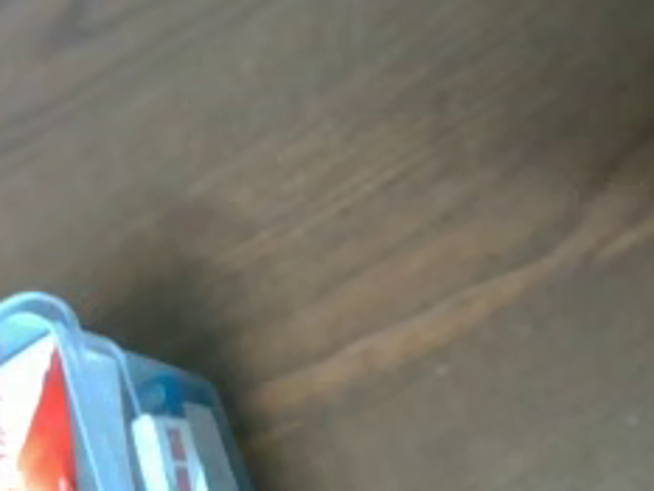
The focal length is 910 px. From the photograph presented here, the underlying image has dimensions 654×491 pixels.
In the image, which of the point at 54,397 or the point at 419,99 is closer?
the point at 54,397

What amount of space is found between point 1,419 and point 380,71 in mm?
207

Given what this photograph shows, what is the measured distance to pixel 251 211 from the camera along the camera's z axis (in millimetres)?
429

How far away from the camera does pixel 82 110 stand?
49.1 cm

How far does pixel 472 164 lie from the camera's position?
385 millimetres

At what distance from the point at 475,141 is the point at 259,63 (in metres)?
0.12

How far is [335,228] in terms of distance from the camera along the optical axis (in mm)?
406

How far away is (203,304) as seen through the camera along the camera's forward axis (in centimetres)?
42.7

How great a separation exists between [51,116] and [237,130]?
4.24 inches

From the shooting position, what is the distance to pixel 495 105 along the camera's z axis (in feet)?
1.27

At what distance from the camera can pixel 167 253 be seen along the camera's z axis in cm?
44.3

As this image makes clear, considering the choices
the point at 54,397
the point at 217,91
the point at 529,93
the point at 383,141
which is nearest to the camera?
the point at 54,397

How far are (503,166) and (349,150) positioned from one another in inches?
2.86

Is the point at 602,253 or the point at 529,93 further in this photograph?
the point at 529,93

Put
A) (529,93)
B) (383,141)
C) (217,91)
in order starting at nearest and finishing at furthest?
(529,93) → (383,141) → (217,91)

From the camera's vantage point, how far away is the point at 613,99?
0.36 metres

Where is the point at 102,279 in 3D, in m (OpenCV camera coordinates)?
(-0.100, 0.017, 0.456)

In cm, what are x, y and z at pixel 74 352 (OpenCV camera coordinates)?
(-8.2, 3.7, 33.2)

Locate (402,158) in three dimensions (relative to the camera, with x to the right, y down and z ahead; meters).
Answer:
(0.034, -0.037, 0.401)

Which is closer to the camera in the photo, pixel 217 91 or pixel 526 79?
pixel 526 79

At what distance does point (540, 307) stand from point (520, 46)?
11.5 centimetres

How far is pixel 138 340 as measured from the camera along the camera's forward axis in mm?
437

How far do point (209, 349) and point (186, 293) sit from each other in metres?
0.03
